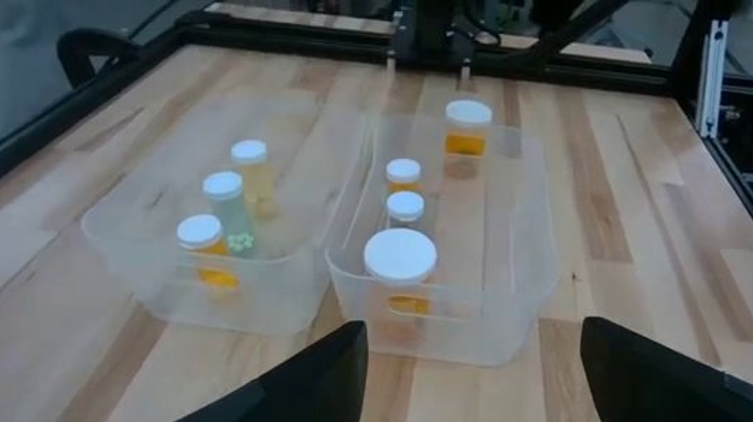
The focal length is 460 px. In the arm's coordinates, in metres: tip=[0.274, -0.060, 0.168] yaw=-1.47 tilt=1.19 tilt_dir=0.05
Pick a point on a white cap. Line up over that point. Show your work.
White cap: at (402, 254)
Where the gripper would land: below the image
Gap right in the image ≈ -0.017 m
Gap up in the image ≈ 0.145 m
Image right, in the arm's axes = (cos(yaw), sin(yaw)) = (cos(-1.47), sin(-1.47)) = (0.101, -0.995)
Image up, in the arm's axes = (-sin(yaw), cos(yaw)) = (0.995, 0.101)
Move = gap right × image right + gap up × image up = -0.017 × (0.101, -0.995) + 0.145 × (0.995, 0.101) = (0.143, 0.032) m
Goal = tip + move = (0.274, -0.060) + (0.143, 0.032) = (0.417, -0.028) m
Distance to move = √(0.143² + 0.032²) = 0.147 m
Lined up before moving (within 0.02 m)? 0.147 ≥ 0.02, so no
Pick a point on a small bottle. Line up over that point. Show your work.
Small bottle: at (200, 231)
Where the gripper would land: below the image
Gap right in the image ≈ -0.146 m
Gap up in the image ≈ 0.162 m
Image right, in the arm's axes = (cos(yaw), sin(yaw)) = (cos(-1.47), sin(-1.47)) = (0.101, -0.995)
Image up, in the arm's axes = (-sin(yaw), cos(yaw)) = (0.995, 0.101)
Move = gap right × image right + gap up × image up = -0.146 × (0.101, -0.995) + 0.162 × (0.995, 0.101) = (0.146, 0.162) m
Goal = tip + move = (0.274, -0.060) + (0.146, 0.162) = (0.420, 0.102) m
Distance to move = √(0.146² + 0.162²) = 0.218 m
Lined up before moving (within 0.02 m)? 0.218 ≥ 0.02, so no
